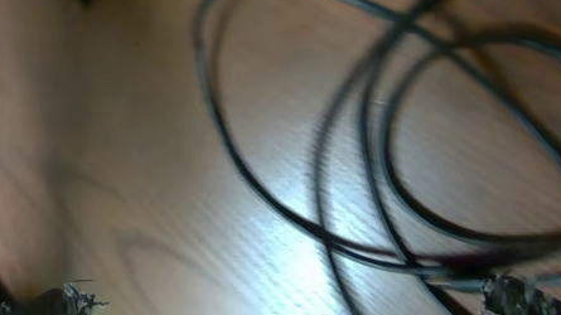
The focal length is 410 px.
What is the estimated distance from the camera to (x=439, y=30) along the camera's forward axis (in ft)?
0.621

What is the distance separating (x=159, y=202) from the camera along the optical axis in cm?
28.2

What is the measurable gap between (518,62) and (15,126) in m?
0.361

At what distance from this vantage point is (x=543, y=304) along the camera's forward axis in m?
0.078

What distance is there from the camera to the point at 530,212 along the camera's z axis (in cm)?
18.6

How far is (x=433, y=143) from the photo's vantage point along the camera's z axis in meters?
0.199

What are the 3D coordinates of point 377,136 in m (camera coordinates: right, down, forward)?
(0.049, -0.010, 0.209)

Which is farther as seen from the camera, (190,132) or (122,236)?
(122,236)

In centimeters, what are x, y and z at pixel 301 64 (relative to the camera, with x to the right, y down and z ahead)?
(1.1, -4.9, 22.0)

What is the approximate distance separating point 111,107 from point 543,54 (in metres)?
0.254

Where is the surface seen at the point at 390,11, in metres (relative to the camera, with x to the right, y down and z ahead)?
(0.051, -0.068, 0.196)

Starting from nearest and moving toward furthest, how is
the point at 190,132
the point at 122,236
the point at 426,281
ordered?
the point at 426,281 < the point at 190,132 < the point at 122,236

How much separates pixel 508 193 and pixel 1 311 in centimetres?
44.5

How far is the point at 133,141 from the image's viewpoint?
282mm

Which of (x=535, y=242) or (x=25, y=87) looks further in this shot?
(x=25, y=87)

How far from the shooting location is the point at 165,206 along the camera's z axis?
280mm

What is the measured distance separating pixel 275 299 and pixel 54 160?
0.210m

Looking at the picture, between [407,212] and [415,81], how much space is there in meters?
0.065

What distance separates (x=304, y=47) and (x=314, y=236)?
0.341ft

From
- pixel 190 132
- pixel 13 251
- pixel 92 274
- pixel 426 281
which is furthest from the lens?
pixel 13 251

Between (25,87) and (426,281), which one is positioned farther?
(25,87)

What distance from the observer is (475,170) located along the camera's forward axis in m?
0.192

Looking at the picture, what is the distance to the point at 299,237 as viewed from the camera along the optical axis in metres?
0.239
